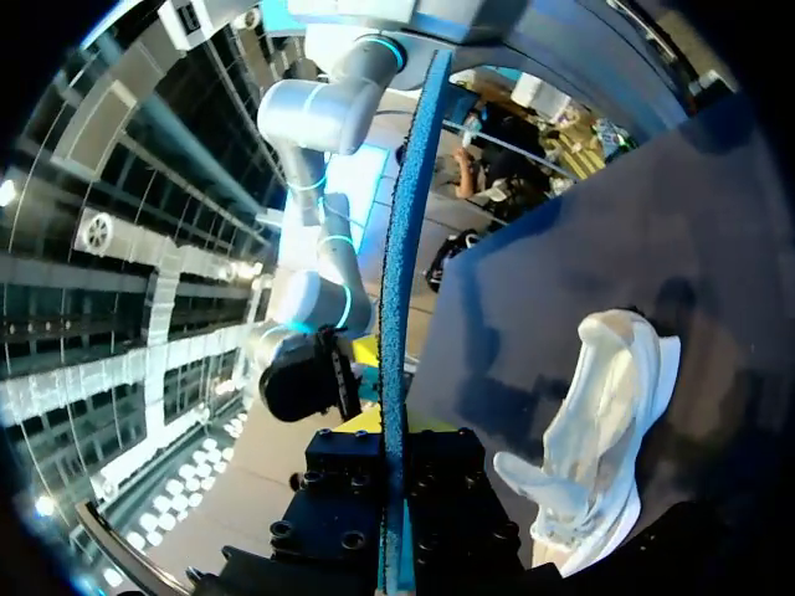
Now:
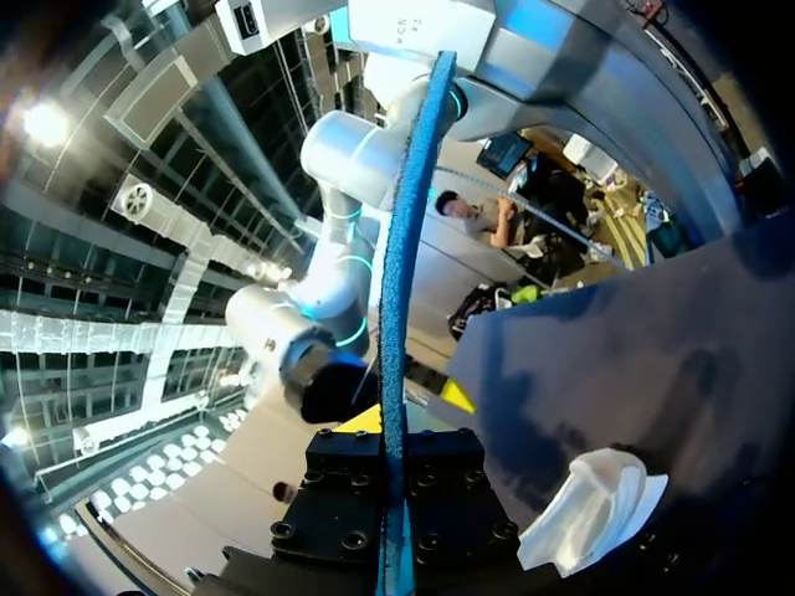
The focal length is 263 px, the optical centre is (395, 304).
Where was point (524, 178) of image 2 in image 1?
[477, 128]
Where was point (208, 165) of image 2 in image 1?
[160, 181]
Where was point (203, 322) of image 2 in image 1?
[186, 335]
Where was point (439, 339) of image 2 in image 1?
[420, 296]
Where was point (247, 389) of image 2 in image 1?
[244, 391]
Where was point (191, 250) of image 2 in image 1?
[160, 267]
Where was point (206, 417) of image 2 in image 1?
[211, 429]
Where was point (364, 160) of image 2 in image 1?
[316, 111]
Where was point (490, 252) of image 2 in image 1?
[455, 204]
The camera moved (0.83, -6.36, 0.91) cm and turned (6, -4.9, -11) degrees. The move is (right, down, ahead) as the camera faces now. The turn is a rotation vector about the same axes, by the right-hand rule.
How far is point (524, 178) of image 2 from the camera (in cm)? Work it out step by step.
In image 1: (477, 128)
Lens distortion: too large to triangulate
Depth ≈ 195.2 cm
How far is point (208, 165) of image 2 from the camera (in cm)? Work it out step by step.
In image 1: (160, 181)
Lens distortion: too large to triangulate
Depth ≈ 337.7 cm
